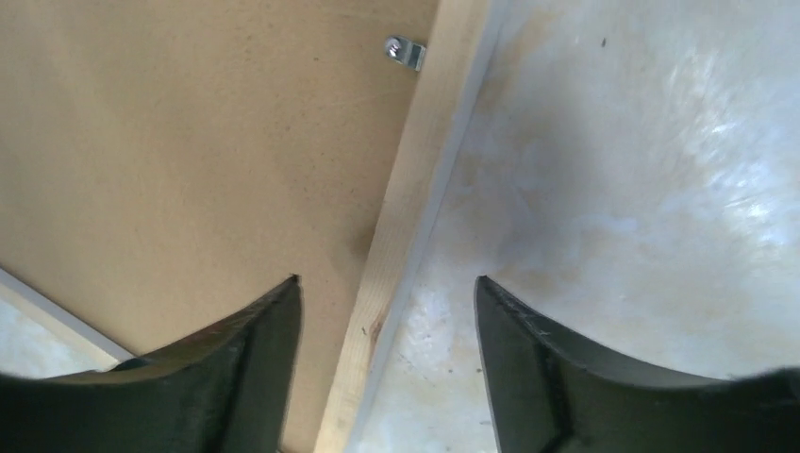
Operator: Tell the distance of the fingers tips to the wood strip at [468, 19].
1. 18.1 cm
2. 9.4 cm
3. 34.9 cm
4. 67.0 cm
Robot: 2
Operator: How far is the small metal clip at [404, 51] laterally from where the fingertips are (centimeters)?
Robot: right 0.6 cm
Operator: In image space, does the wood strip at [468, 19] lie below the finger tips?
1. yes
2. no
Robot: 2
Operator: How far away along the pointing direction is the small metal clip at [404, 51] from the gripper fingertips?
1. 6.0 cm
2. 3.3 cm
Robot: 1
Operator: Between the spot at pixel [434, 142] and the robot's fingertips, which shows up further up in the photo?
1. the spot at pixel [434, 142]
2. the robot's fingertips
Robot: 1
